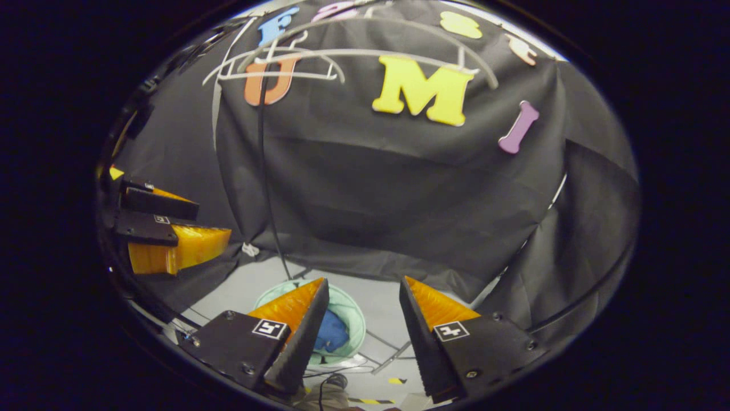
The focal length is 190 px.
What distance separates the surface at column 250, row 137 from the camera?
I'd estimate 0.664 meters.
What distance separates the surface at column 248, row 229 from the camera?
I'd estimate 1.067 meters.
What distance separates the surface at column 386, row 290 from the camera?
I'd estimate 1.030 meters.
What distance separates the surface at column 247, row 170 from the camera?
I'd estimate 0.790 meters.
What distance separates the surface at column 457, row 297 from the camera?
I'd estimate 0.985 meters.
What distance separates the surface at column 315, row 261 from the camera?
I'd estimate 1.117 meters.
